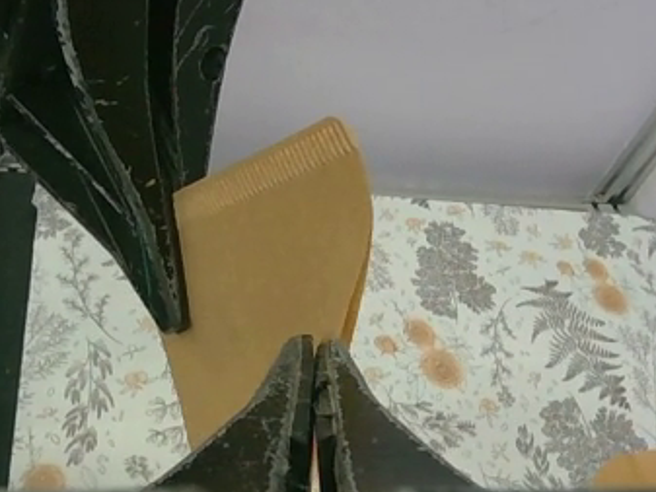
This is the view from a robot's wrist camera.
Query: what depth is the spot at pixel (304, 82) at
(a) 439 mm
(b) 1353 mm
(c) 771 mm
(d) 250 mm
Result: c
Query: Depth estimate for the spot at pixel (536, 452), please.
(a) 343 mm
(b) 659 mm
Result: b
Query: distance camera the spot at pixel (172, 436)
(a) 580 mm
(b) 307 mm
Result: a
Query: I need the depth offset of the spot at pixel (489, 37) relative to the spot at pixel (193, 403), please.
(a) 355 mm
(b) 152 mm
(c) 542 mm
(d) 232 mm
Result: c
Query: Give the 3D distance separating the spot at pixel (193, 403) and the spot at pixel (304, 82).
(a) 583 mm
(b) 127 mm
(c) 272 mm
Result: a
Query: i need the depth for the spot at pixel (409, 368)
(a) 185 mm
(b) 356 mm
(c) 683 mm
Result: c
